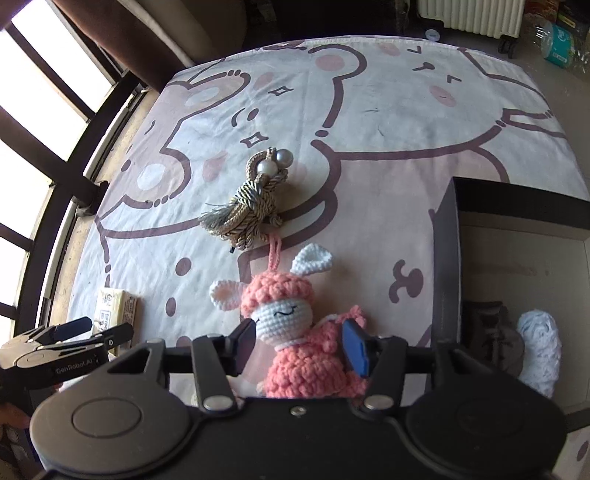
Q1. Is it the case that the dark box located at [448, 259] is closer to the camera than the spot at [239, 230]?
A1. yes

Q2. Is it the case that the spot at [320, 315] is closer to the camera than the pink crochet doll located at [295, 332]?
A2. no

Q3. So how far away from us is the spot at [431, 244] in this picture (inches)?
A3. Its depth is about 8.6 in.

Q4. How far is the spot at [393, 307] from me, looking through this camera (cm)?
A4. I'd estimate 20.7 cm.

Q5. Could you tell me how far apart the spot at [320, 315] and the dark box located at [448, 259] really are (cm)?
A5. They're about 10.9 cm apart.

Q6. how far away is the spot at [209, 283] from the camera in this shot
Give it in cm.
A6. About 25.3 cm.

